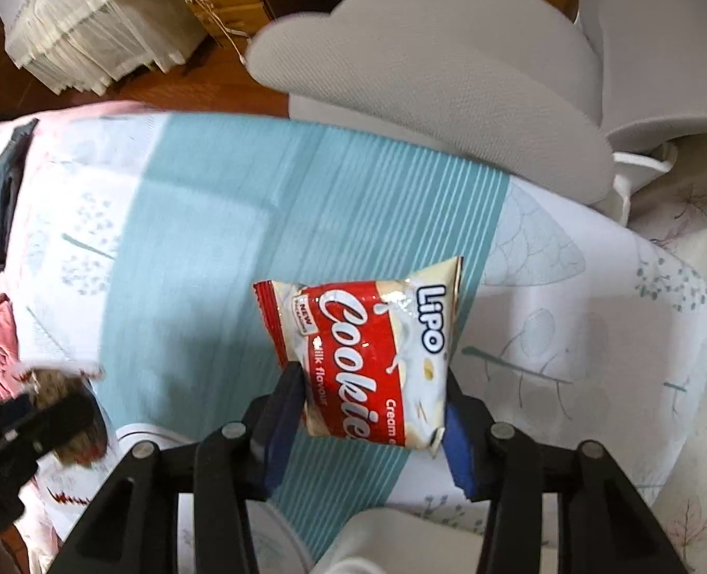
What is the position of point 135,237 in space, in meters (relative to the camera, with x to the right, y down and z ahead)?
(-0.151, -0.034, 0.180)

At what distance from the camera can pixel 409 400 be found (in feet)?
0.321

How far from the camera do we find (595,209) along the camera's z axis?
0.135 meters

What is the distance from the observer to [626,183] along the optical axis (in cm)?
18.9

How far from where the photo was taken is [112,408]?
0.596ft

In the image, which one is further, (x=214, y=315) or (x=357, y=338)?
(x=214, y=315)

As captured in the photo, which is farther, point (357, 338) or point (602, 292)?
point (602, 292)

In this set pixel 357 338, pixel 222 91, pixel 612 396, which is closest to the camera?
pixel 357 338

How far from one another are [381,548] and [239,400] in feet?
0.355

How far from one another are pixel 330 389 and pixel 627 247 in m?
0.174

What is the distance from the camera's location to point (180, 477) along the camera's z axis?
6.2 centimetres

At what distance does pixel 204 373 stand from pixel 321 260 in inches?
3.77

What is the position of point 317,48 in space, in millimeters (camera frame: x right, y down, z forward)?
(-21, -131, 138)

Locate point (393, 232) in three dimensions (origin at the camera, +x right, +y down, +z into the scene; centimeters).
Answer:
(1.9, -2.6, 15.1)

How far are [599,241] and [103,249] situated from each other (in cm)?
32.6

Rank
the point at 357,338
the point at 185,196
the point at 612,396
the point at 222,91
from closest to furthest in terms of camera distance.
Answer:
the point at 357,338 < the point at 612,396 < the point at 185,196 < the point at 222,91

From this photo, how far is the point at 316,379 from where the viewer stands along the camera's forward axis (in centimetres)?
11.1

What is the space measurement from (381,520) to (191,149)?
0.244 m

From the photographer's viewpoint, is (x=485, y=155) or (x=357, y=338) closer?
(x=357, y=338)

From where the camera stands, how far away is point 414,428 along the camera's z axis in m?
0.099

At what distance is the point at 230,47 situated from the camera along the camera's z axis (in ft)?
2.984

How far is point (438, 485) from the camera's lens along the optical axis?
0.143 meters

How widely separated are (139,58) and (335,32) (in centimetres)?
137.1
